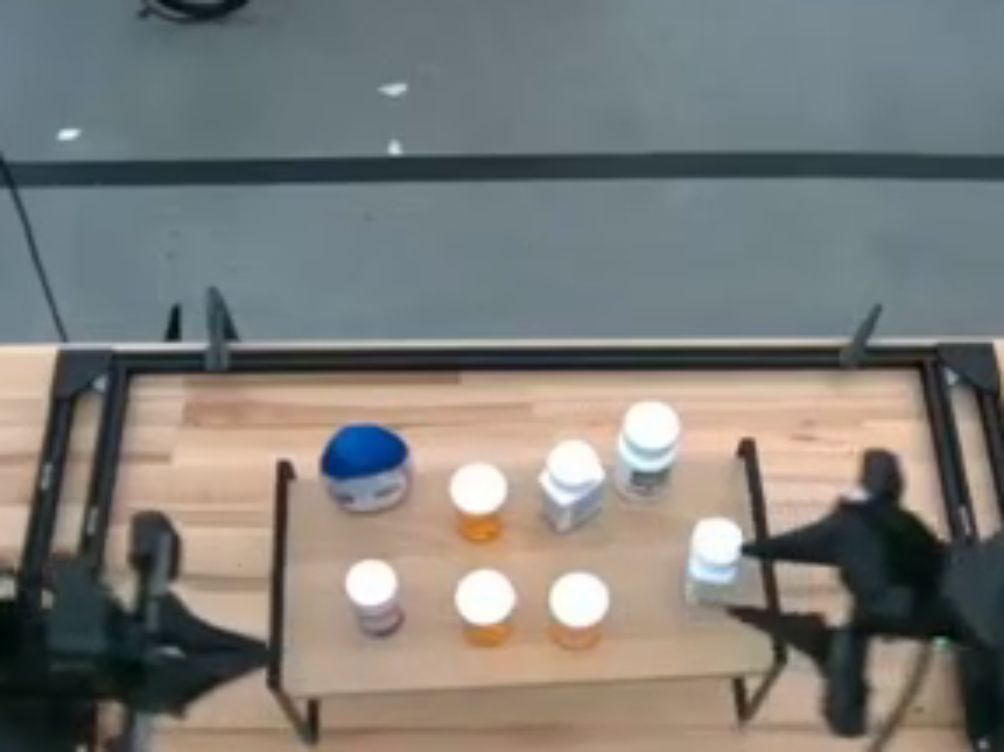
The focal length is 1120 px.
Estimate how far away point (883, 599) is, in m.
0.624
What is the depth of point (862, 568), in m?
0.631
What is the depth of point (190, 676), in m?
0.678
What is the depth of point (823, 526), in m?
0.716
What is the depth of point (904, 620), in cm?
61.8
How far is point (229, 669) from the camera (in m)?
0.687
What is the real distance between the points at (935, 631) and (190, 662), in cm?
45.1
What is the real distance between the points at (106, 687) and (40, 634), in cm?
5.8
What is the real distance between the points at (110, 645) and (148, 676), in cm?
3.0
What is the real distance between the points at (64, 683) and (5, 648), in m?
0.047
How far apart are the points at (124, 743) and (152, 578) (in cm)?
11.5
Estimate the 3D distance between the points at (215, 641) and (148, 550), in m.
0.071
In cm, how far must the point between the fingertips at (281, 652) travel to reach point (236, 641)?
2.9
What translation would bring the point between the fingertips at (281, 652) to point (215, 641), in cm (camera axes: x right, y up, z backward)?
-4.0, 0.7, 0.8
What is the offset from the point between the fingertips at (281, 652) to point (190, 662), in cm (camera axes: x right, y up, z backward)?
-5.2, -0.4, 1.7
